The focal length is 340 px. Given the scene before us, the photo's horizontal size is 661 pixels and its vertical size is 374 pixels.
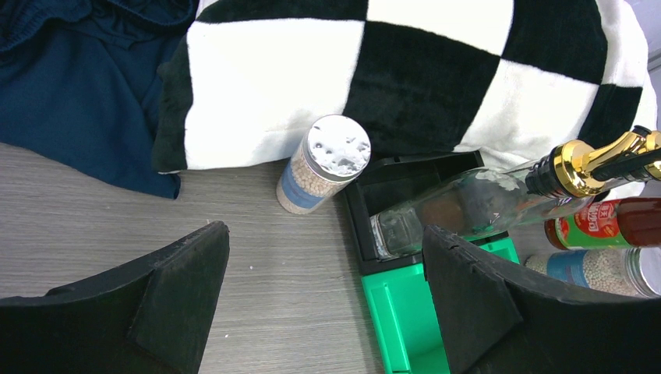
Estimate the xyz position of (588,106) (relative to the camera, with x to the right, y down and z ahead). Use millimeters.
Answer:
(293, -94, 377)

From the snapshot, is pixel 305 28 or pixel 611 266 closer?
pixel 305 28

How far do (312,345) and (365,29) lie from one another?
32.5cm

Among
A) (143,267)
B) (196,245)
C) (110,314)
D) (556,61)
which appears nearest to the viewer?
(110,314)

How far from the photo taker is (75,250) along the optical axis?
0.325 m

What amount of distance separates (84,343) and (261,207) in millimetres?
336

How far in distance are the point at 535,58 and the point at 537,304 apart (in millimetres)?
357

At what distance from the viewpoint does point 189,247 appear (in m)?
0.108

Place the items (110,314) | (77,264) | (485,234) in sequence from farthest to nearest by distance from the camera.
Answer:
(77,264), (485,234), (110,314)

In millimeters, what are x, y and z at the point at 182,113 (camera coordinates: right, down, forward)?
(-135, -69, 305)

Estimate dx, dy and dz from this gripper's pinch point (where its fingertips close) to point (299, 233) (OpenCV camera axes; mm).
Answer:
(-34, 35, 252)

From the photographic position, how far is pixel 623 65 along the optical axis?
368 mm

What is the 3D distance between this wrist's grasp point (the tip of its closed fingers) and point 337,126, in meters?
0.153

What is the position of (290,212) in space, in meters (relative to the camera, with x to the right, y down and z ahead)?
(-0.047, 0.028, 0.404)

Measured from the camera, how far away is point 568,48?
34.9 centimetres

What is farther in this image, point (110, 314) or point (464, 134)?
point (464, 134)

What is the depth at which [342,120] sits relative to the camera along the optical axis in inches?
11.32

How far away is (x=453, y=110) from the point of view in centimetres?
35.1

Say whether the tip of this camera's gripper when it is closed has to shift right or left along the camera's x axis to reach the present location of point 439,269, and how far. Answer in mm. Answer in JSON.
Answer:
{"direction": "right", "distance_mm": 43}

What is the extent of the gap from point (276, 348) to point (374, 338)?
11.6 centimetres

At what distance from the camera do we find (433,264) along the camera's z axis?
0.432ft

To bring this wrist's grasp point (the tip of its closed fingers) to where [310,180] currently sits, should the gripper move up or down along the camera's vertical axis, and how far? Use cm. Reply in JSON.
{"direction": "up", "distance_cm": 2.6}

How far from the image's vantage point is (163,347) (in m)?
0.090

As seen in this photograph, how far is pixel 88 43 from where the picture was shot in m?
0.375

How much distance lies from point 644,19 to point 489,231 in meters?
0.675

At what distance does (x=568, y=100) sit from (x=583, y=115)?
0.031 metres

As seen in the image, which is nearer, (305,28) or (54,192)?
(305,28)
